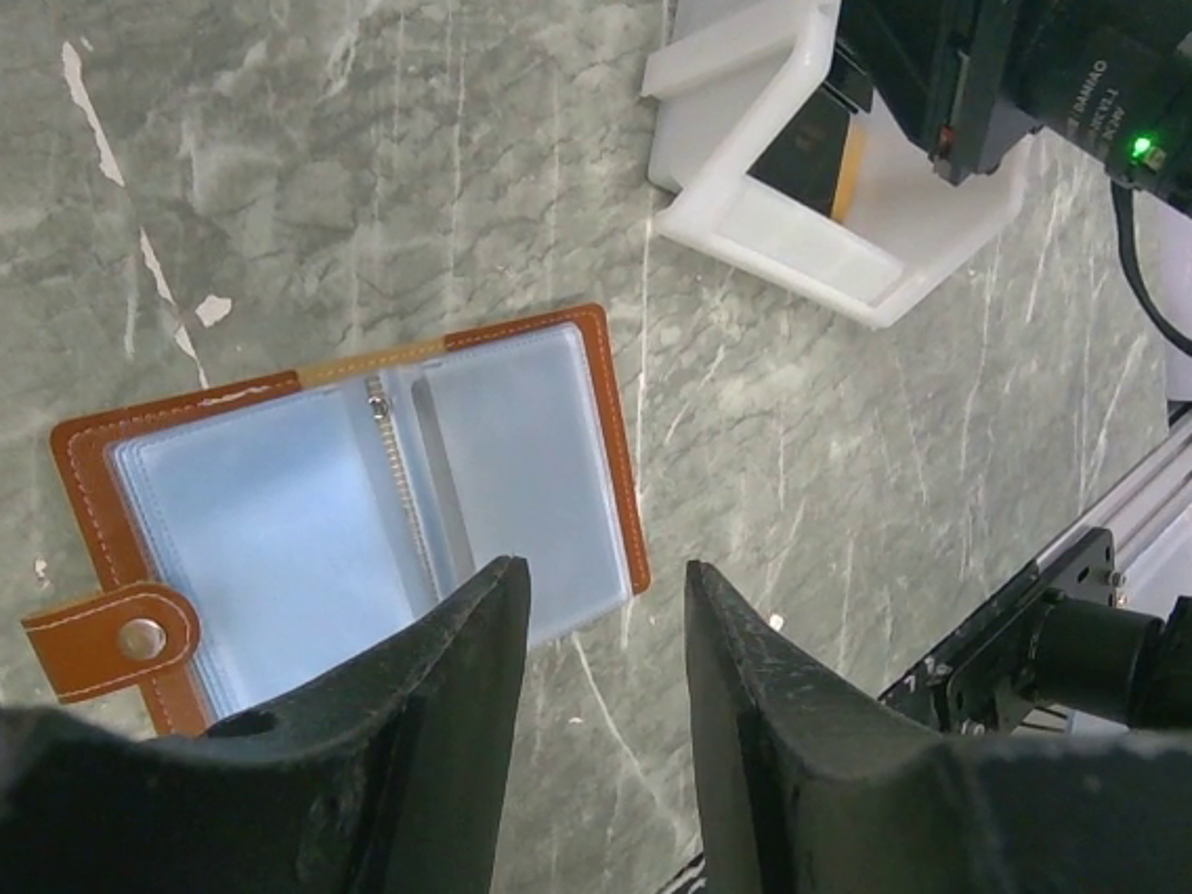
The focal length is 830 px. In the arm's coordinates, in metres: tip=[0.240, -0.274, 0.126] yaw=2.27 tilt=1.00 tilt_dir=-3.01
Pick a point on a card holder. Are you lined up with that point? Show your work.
Card holder: at (315, 515)
Going straight down, the gripper lands at: (406, 521)
Error right in the picture: about -0.024 m
Error up in the picture: about 0.004 m
Picture right, in the arm's axes = (cos(yaw), sin(yaw)) = (cos(2.27), sin(2.27)) = (-0.644, 0.765)
Picture up, in the arm's axes = (-sin(yaw), cos(yaw)) = (-0.765, -0.644)
Move = error right * picture right + error up * picture up = -0.024 * (-0.644, 0.765) + 0.004 * (-0.765, -0.644) = (0.012, -0.021) m
Target = tip + move = (0.240, -0.274) + (0.012, -0.021) = (0.252, -0.295) m
Length of the move = sqrt(0.012^2 + (-0.021)^2) = 0.024 m
Lined up (within 0.02 m)? 0.024 >= 0.02, so no
